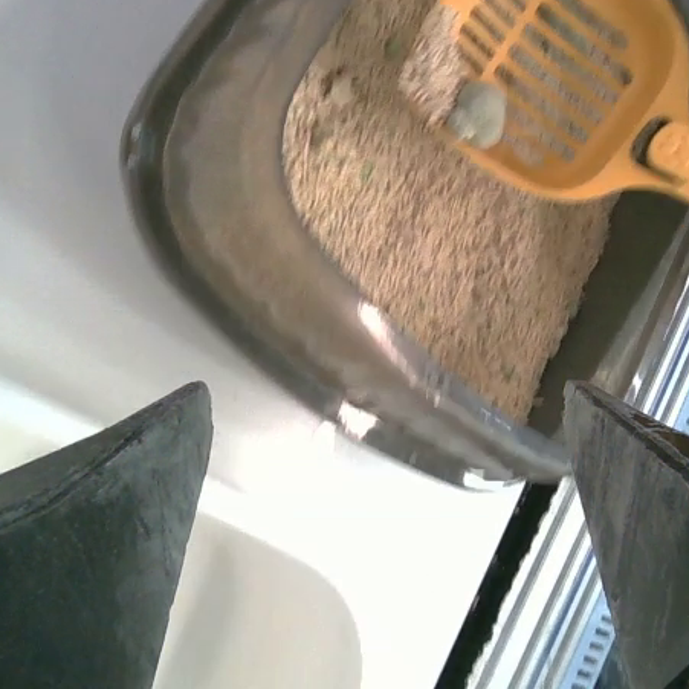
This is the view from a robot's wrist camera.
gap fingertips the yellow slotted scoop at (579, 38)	208 millimeters
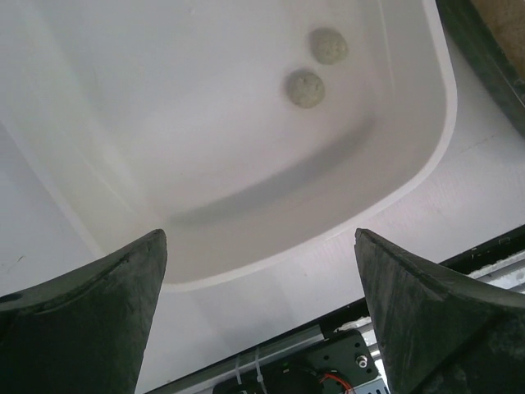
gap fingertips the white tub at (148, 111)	240 millimeters
